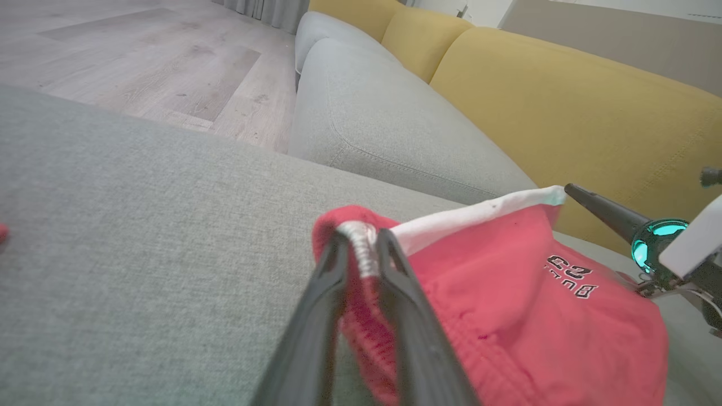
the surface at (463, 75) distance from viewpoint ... 45.5 in
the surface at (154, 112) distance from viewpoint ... 33.5 in
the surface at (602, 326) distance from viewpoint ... 7.5 in
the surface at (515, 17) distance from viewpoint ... 54.7 in
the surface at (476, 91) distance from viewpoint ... 41.4 in
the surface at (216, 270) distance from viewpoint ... 4.9 in
